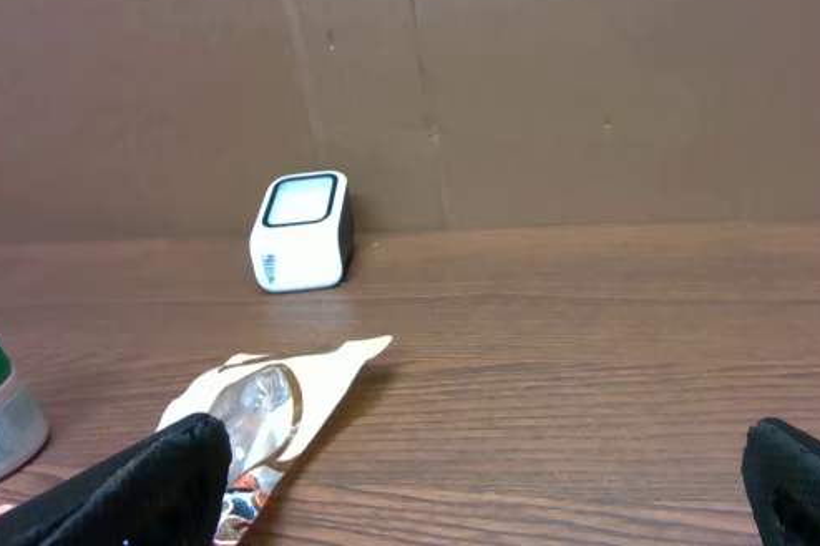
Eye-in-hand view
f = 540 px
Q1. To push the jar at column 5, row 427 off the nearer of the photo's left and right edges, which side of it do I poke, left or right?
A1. right

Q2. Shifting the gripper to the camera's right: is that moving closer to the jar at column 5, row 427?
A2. no

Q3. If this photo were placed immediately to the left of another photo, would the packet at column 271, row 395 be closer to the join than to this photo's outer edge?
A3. no

